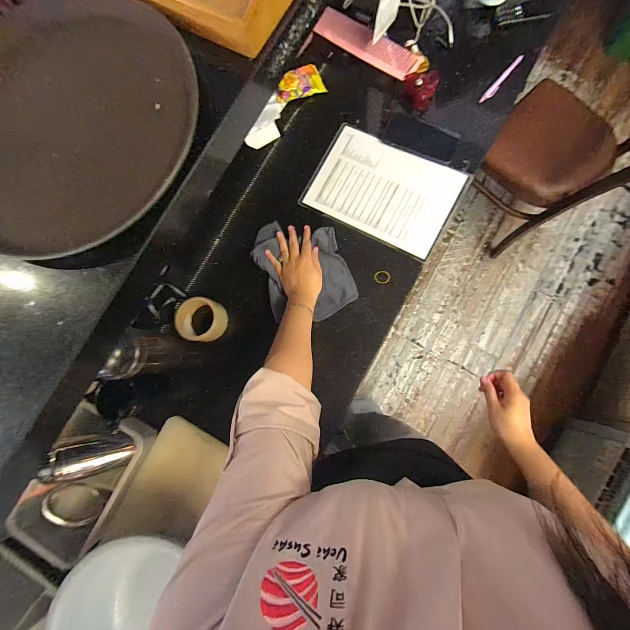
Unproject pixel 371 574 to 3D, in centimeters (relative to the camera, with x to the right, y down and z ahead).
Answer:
(4.0, 18.5, 19.9)

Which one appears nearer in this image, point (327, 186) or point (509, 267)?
point (327, 186)

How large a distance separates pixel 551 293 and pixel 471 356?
1.699 feet

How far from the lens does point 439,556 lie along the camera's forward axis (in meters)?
0.206

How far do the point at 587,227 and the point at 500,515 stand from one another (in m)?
1.809

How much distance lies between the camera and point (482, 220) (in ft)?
4.813

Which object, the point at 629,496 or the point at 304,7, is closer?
the point at 304,7

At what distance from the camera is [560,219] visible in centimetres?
141.5

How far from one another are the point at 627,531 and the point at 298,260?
4.594ft

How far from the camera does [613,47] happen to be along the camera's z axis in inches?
56.88

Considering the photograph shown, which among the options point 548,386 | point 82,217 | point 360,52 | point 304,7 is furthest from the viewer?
point 548,386

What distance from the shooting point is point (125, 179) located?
0.593m

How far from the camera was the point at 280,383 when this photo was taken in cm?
35.3

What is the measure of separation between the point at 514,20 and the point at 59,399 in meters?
1.109

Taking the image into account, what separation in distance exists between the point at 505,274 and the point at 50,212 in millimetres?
1717

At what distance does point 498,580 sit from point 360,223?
580 millimetres

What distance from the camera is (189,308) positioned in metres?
0.596

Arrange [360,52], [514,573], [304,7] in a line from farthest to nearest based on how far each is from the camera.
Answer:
[360,52]
[304,7]
[514,573]

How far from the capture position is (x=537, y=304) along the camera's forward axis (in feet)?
4.591

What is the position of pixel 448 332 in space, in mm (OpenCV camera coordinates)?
(675, 91, 1414)

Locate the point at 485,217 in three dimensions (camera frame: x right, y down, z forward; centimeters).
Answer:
(89.2, -51.1, 146.1)

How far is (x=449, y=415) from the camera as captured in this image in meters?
1.350
